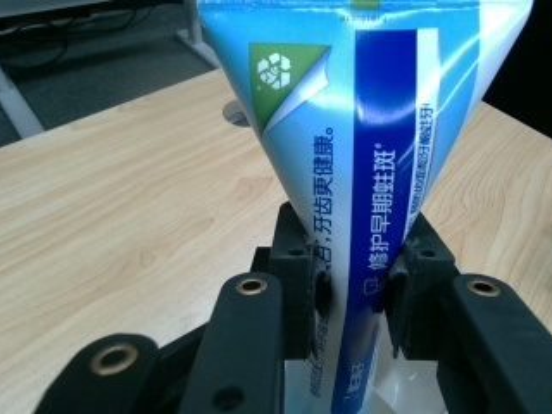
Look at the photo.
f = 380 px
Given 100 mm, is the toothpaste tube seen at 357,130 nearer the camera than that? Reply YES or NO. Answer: YES
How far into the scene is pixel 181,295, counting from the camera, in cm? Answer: 26 cm
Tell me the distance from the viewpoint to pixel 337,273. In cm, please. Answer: 8 cm
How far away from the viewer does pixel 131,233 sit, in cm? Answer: 29 cm
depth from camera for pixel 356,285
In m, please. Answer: 0.08 m
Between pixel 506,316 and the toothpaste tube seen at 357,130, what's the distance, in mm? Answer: 41 mm
